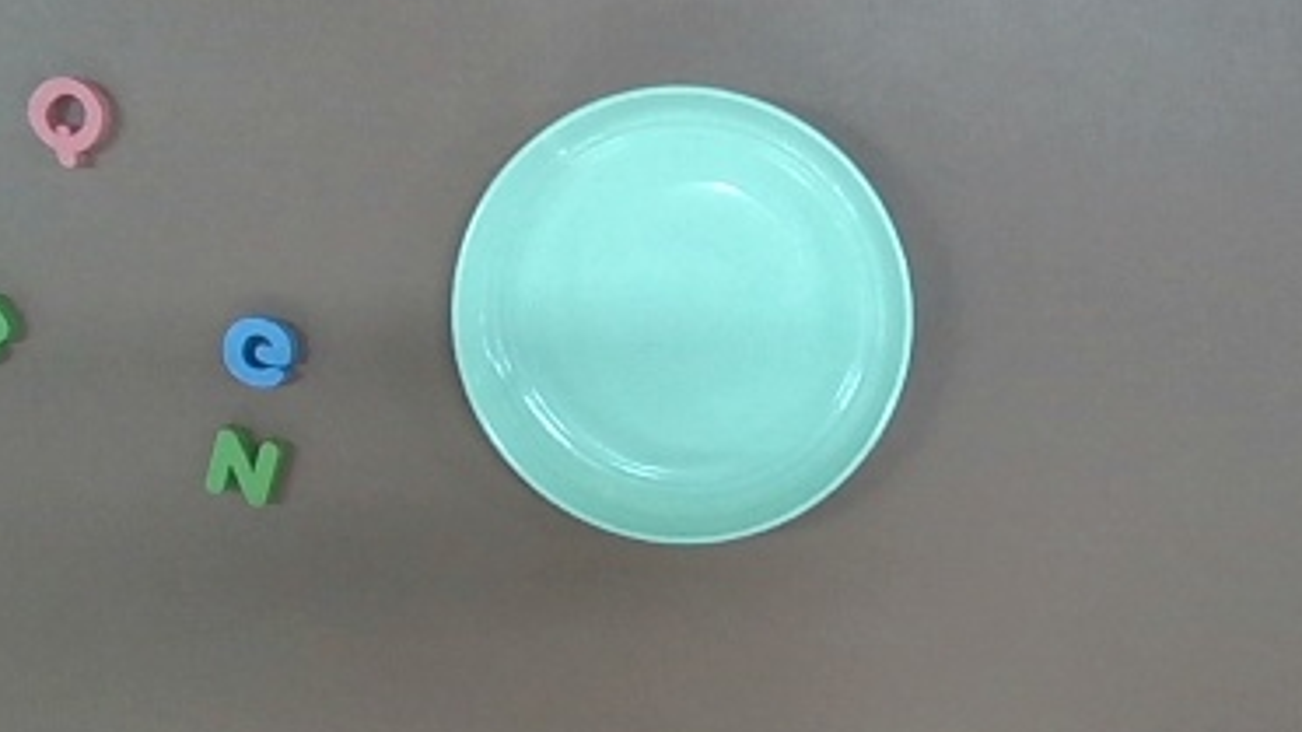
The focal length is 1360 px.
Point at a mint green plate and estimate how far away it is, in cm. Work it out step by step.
Pixel: (680, 295)
Opposite edges: (453, 313), (911, 313)
Apparent size = 911 - 453 = 458 px
True size ~ 19.8 cm
Depth = focal length * true size / apparent size = 1360 * 19.8 / 458 = 58.8 cm
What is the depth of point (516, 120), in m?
0.595
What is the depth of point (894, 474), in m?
0.619
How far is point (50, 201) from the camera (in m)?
0.607
